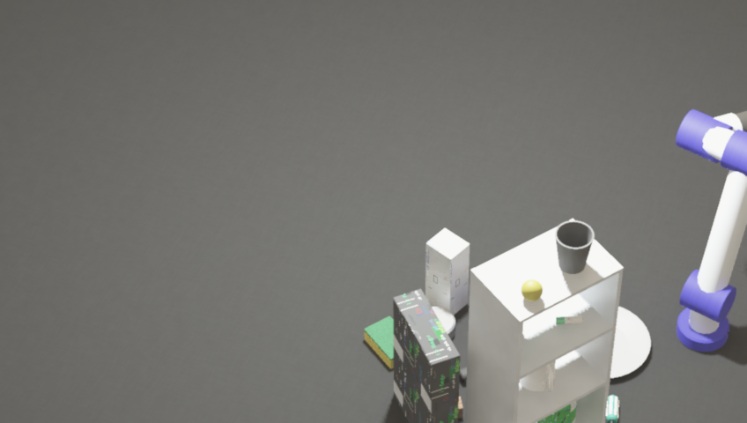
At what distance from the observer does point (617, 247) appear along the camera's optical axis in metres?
4.316

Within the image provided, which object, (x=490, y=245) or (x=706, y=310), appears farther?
(x=490, y=245)

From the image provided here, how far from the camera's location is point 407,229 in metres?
4.360

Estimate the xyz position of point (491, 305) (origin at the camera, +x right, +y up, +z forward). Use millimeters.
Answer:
(216, -171, 3589)

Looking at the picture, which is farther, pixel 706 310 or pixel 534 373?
pixel 706 310

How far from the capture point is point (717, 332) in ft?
13.428

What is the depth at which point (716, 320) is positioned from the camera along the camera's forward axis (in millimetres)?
4026

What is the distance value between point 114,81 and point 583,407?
1.469m

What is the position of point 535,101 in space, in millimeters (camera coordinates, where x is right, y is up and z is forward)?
(382, 259, 4651)

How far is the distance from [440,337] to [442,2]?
1.394 meters

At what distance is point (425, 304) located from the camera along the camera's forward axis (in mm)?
3805

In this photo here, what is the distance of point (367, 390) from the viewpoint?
403.8 cm

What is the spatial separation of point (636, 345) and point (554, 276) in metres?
0.577

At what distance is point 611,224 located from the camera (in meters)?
4.365

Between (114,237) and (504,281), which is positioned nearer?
(504,281)

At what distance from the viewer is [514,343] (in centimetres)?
357.1

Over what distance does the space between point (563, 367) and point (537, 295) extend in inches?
14.67
